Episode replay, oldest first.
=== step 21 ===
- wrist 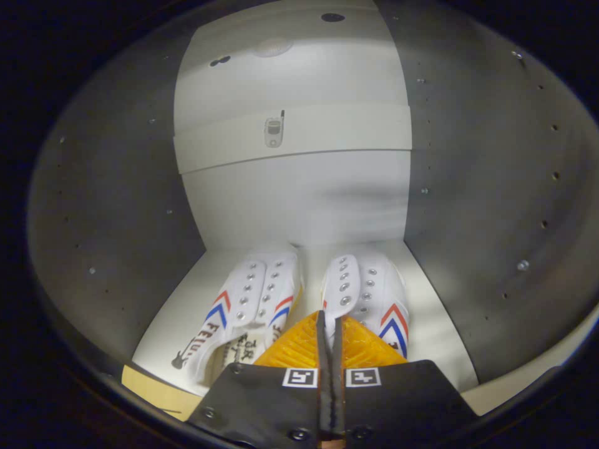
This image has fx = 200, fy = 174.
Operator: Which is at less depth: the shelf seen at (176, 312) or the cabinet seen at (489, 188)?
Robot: The cabinet
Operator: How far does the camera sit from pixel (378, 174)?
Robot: Approximately 23.8 centimetres
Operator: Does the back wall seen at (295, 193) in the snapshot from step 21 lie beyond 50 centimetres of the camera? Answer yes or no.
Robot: No
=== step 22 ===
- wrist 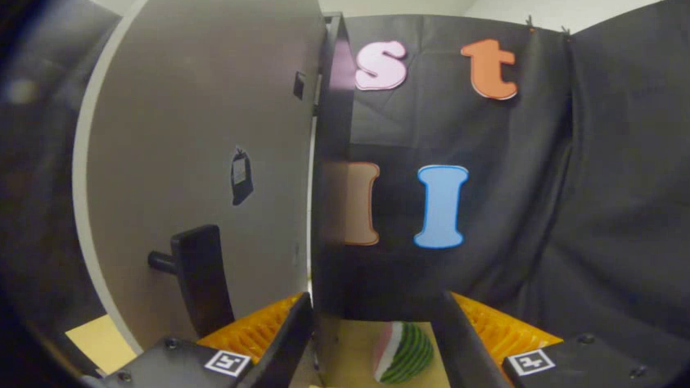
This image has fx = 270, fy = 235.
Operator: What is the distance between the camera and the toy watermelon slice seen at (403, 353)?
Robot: Approximately 52.7 centimetres
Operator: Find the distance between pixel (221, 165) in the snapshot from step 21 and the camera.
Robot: Approximately 26.0 centimetres
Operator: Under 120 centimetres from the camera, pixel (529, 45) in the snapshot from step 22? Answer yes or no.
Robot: Yes
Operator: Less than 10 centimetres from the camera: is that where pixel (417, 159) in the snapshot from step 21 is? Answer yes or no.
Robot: No
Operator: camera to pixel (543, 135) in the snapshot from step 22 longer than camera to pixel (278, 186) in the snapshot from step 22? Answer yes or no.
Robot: Yes
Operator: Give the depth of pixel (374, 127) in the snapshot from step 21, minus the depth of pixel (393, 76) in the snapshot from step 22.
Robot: -63.6 centimetres
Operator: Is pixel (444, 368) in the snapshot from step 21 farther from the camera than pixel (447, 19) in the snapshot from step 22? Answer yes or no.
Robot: No
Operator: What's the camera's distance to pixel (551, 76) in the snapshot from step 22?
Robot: Approximately 61.0 centimetres
